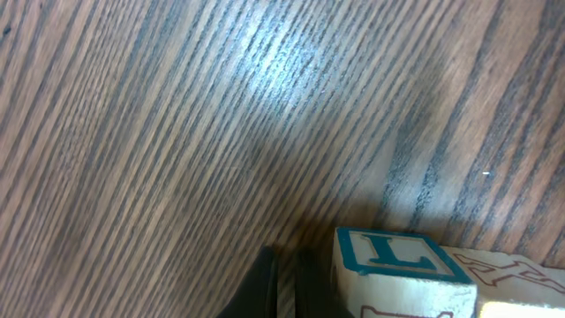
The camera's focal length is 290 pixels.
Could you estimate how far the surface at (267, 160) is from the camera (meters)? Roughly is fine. 0.09 meters.
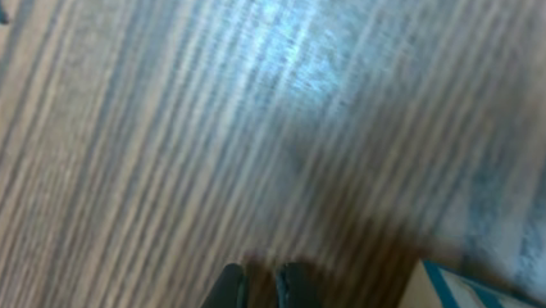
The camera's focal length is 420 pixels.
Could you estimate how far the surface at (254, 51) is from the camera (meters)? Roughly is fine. 0.10 meters.
